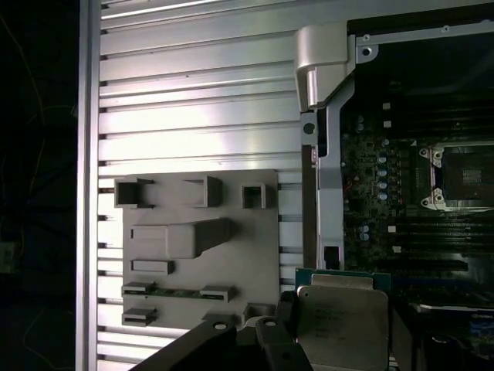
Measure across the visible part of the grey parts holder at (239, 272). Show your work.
Real size: about 21.6 cm
Opposite edges: (123, 251), (278, 248)
Apparent size = sqrt((278 - 123)^2 + (251 - 248)^2) = 155 px
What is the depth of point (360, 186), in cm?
35.1
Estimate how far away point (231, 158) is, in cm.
40.5
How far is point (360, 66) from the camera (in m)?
0.219
